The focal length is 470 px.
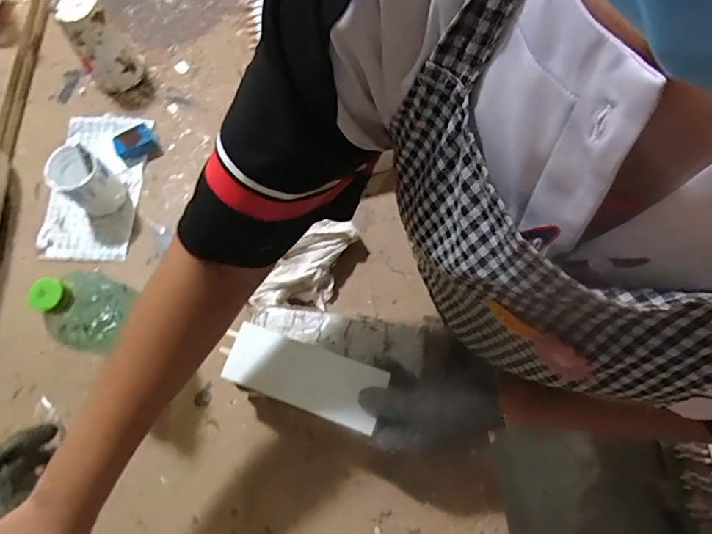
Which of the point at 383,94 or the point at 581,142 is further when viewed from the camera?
the point at 383,94

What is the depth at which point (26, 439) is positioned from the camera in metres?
0.513

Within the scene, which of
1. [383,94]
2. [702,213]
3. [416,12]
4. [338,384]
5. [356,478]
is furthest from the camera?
[356,478]

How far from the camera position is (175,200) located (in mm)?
669

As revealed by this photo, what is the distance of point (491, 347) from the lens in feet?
1.334

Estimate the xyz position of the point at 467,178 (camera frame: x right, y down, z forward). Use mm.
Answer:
(61, -48, 256)

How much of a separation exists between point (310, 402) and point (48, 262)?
1.425 feet

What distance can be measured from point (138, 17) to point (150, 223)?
396 mm

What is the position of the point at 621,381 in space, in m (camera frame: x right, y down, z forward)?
(0.165, 0.071, 0.291)

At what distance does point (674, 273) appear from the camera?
0.227 metres

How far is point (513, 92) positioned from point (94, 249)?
0.604 m

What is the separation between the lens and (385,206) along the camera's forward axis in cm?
64.3

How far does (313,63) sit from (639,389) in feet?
0.892

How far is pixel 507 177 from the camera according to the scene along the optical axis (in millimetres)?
243

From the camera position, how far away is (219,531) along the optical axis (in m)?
0.521

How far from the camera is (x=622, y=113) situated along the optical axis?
18.1 cm

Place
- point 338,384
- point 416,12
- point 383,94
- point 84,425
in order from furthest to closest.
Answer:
point 338,384 → point 84,425 → point 383,94 → point 416,12

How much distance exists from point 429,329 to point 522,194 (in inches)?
12.10

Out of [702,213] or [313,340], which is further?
[313,340]

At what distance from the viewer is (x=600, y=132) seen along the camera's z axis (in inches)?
7.56

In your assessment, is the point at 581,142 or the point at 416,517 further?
the point at 416,517

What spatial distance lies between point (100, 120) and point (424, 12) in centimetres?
65.1

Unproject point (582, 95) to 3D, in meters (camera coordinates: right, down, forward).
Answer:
(0.094, -0.071, 0.194)
